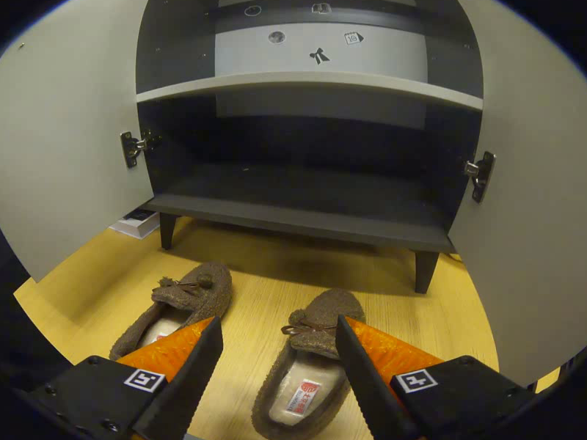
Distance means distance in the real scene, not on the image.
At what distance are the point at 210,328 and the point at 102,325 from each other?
272 millimetres

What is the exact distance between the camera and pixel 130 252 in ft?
1.23

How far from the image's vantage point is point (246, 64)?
406 mm

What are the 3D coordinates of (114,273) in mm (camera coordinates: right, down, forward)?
(-320, 109, 321)

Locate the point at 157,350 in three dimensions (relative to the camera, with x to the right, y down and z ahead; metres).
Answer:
(-0.067, 0.074, 0.085)

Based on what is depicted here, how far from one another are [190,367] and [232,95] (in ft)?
1.82

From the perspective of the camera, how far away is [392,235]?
0.26 meters

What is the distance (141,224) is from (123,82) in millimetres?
322

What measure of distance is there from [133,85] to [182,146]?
7.04 inches

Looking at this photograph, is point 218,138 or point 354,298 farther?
point 218,138

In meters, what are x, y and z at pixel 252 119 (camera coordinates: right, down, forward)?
(-0.088, -0.255, 0.474)

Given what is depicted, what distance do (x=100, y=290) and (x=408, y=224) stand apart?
0.49 m

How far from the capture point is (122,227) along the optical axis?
0.42 meters

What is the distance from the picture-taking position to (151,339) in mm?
201

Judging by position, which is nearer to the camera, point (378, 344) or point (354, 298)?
point (378, 344)

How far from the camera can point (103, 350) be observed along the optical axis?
186mm

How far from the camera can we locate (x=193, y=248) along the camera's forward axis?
407 mm

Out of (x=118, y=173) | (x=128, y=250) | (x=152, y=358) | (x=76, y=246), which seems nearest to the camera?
(x=152, y=358)

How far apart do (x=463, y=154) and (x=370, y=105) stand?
0.24m

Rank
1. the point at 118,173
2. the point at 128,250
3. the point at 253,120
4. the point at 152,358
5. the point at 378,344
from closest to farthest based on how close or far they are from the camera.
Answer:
the point at 152,358
the point at 378,344
the point at 118,173
the point at 128,250
the point at 253,120

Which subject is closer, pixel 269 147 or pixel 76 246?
pixel 76 246

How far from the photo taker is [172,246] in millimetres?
406

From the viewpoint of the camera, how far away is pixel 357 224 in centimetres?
28.4
